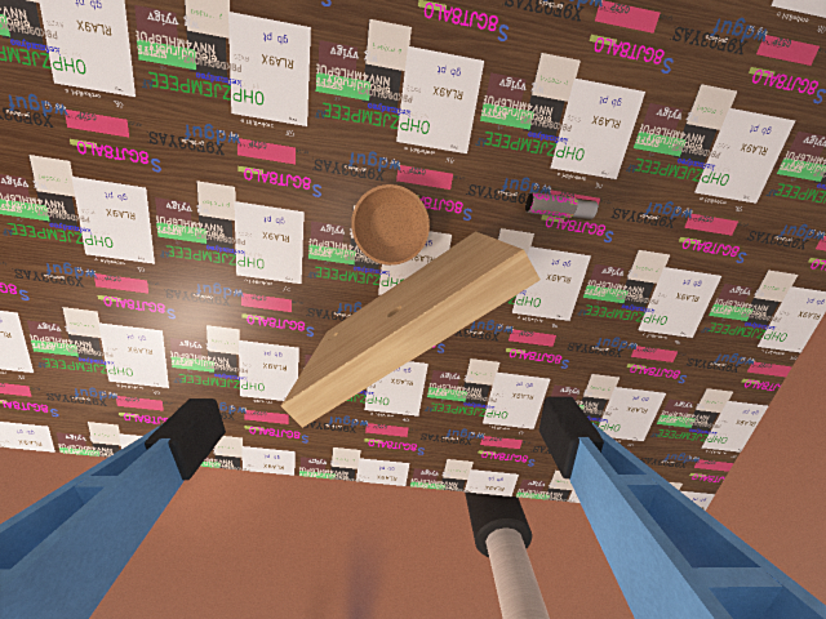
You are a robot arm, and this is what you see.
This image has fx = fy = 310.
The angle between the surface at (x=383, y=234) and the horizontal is 0°.
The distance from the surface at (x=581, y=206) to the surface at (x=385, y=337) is 10.0 inches.
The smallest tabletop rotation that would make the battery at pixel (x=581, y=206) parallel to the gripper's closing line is 8°.
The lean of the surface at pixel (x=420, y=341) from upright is 90°.
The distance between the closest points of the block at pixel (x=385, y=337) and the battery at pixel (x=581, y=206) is 2.1 inches.
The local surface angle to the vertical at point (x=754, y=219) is 90°.
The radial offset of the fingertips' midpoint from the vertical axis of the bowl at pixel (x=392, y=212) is 1.5 inches.
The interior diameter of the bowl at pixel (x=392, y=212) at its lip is 3.0 inches.
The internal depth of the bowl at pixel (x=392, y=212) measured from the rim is 0.8 inches.
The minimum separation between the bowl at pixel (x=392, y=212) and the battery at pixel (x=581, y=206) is 4.2 inches.
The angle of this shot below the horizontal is 71°.
